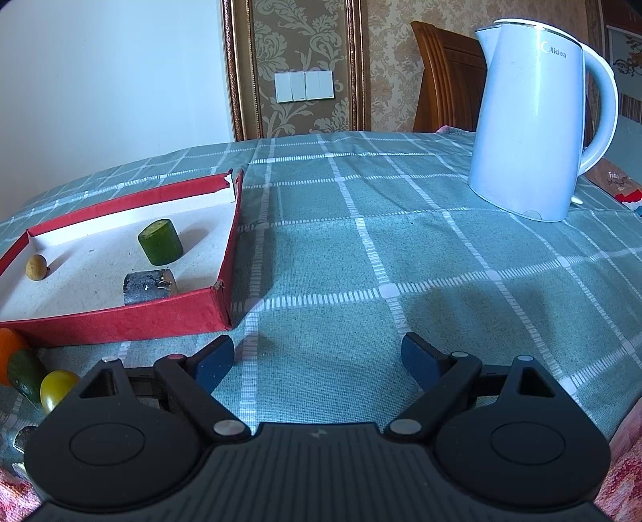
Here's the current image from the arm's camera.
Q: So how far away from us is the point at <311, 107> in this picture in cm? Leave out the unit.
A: 78.4
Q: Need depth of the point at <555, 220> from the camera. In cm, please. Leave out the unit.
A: 26.8
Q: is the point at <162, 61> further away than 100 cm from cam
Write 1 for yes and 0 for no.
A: 0
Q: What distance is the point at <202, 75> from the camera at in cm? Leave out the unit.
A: 68.5
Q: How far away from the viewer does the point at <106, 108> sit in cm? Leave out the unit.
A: 61.6
